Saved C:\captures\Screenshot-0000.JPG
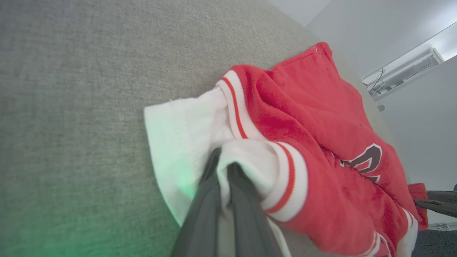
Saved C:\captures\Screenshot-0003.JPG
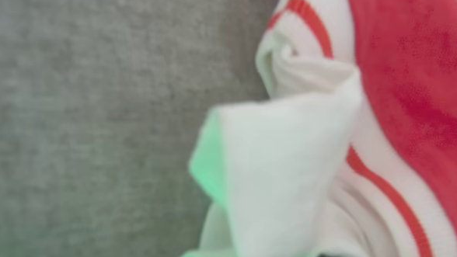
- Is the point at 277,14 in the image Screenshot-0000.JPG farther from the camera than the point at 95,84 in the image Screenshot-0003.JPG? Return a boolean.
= true
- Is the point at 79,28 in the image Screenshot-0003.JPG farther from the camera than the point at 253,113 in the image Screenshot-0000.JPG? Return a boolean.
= false
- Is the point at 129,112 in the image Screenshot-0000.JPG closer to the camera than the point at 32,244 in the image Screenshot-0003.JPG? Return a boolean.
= false
